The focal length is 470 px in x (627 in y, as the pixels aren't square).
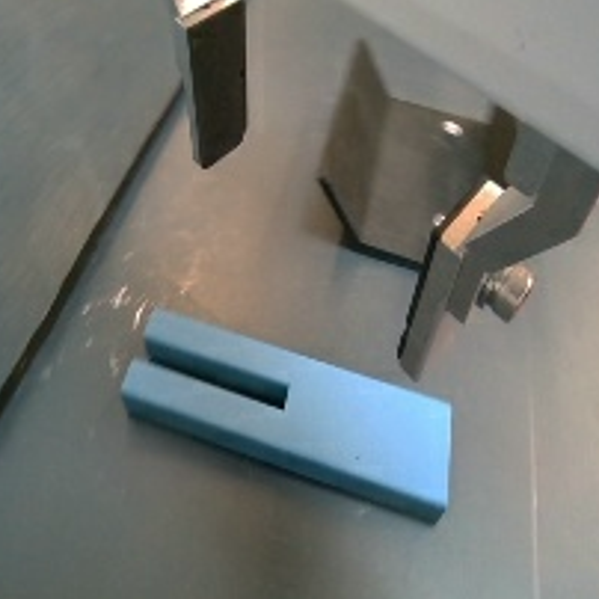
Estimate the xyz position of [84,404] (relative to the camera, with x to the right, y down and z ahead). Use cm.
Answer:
(-10.5, 3.9, 22.1)

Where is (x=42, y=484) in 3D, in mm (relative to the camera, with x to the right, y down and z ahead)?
(-116, 63, 200)

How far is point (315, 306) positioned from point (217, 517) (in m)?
0.102

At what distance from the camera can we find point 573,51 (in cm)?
5.8

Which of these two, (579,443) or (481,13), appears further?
(579,443)

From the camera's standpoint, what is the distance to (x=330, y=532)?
20.1 cm

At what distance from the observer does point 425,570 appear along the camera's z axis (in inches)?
7.72

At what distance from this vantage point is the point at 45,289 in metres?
0.234

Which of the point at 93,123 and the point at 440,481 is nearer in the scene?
the point at 440,481

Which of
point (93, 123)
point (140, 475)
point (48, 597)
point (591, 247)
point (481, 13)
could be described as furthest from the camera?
point (591, 247)

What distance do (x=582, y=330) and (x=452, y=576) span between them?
140 millimetres

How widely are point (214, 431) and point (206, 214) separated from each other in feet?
0.393

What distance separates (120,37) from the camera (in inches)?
12.08

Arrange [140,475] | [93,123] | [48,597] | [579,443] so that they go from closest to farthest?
1. [48,597]
2. [140,475]
3. [579,443]
4. [93,123]

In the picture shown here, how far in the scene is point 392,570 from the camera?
19.5 centimetres

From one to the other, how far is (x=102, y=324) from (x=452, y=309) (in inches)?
7.70

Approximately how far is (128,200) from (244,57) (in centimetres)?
16.6

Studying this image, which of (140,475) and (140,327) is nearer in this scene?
(140,475)

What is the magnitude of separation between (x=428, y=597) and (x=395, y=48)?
12.93 inches

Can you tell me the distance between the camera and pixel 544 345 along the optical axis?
26.0 centimetres

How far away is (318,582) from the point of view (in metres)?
0.190

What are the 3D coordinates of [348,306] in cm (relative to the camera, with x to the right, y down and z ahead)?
(2.7, 0.3, 26.3)

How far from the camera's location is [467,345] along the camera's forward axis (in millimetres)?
256
